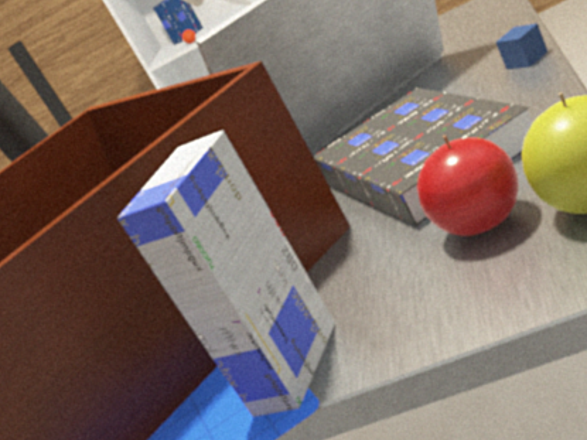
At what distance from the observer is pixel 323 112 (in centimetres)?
96.7

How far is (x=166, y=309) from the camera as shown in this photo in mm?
639

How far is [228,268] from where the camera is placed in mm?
535

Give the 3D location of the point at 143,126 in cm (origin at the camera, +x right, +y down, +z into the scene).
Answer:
(-15.2, -9.5, 87.1)

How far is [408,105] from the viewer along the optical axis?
0.872m

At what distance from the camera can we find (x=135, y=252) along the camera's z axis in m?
0.623

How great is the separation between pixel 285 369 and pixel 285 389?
0.013 meters

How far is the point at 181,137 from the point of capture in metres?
0.653

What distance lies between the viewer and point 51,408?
1.892 feet

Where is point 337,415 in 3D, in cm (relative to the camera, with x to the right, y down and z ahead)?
(2.9, 13.0, 55.7)

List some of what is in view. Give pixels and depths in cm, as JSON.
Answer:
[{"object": "box", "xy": [231, 273], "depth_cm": 53.6}, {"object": "book", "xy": [409, 139], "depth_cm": 79.0}, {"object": "laptop", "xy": [340, 31], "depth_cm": 93.9}, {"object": "block", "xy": [522, 47], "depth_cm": 88.2}]

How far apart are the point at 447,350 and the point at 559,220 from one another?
0.143 metres

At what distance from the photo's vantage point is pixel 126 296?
0.617 metres
